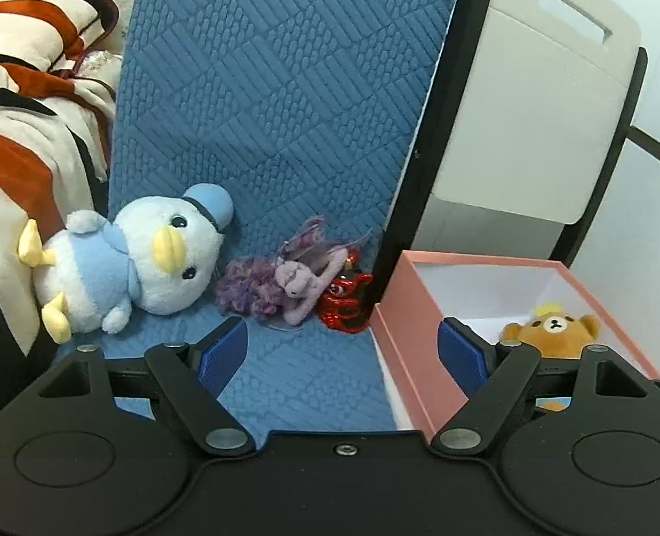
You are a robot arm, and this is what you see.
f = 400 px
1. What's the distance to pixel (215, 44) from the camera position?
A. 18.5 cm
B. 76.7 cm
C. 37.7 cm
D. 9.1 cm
C
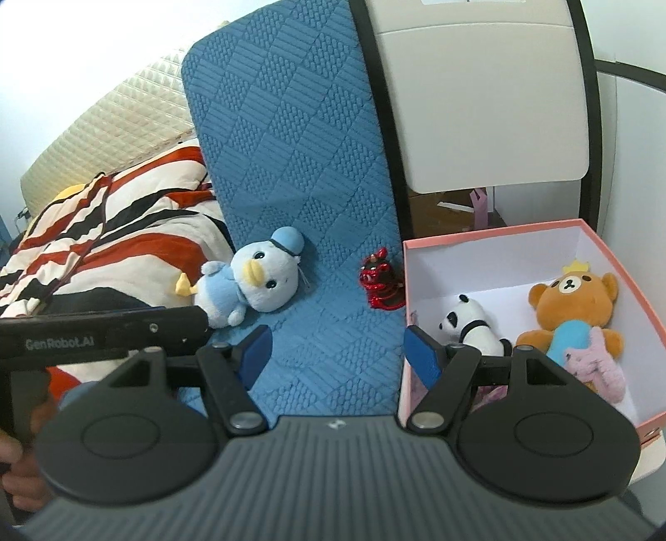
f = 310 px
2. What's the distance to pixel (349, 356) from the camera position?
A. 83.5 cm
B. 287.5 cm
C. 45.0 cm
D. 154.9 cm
C
